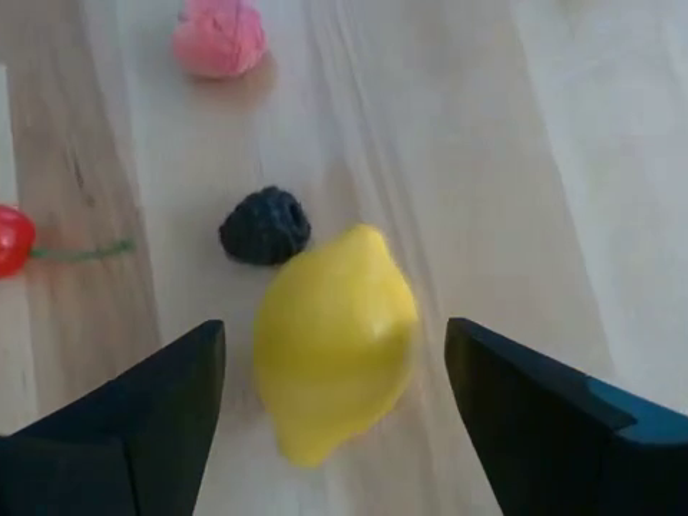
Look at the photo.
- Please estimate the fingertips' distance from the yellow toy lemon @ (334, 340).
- Roughly 0.2 inches.
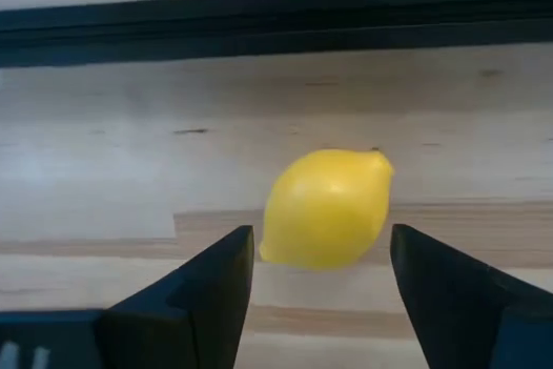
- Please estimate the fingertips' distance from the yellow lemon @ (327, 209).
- Roughly 1.0 inches.
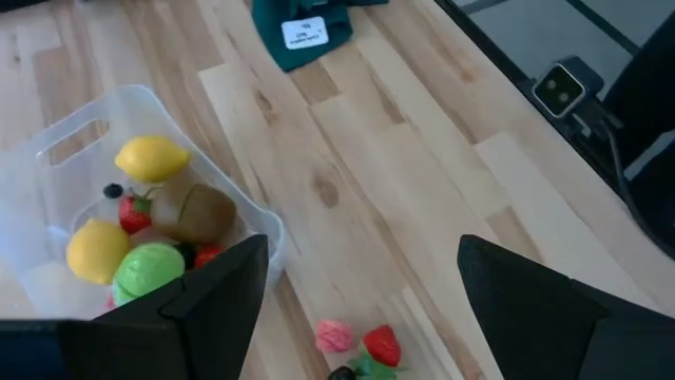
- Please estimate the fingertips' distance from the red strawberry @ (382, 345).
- Roughly 6.2 inches.
